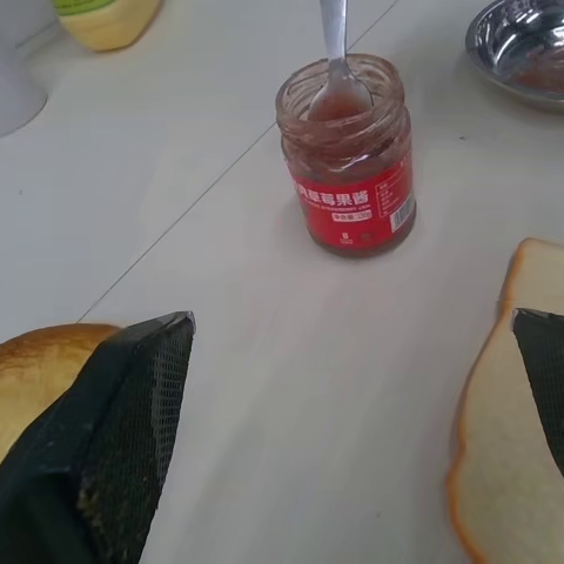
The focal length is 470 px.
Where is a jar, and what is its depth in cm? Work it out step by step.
Pixel: (348, 163)
Edge pixels: (289, 168), (410, 145)
Apparent size = sqrt((410 - 289)^2 + (168 - 145)^2) = 123 px
Real size ≈ 5.2 cm
Distance from the camera = focal length * real size / apparent size = 470 * 5.2 / 123 = 19.9 cm
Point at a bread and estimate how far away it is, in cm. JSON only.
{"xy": [516, 511], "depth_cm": 14.4}
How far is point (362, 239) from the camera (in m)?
0.22
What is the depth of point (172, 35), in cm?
43.3
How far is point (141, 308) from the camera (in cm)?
24.9
